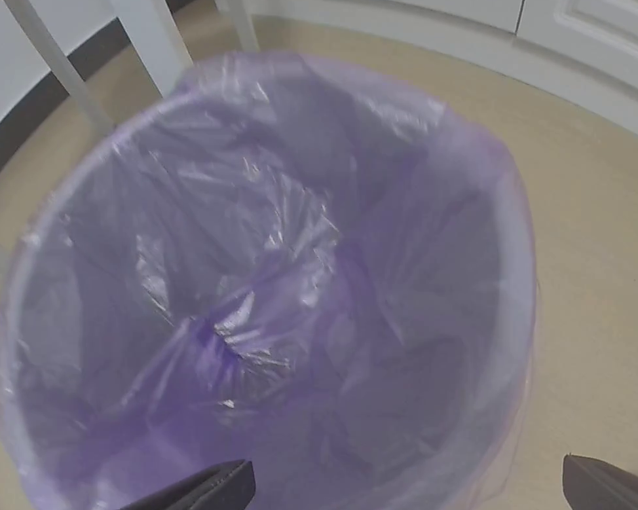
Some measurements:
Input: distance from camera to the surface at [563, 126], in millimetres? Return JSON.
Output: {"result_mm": 424}
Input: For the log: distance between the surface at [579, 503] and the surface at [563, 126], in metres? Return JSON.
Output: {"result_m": 0.548}
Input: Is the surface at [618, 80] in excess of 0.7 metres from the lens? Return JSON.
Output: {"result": false}
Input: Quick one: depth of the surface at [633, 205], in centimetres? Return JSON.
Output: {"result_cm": 33.5}
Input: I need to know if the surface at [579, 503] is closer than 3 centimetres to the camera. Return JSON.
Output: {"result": false}
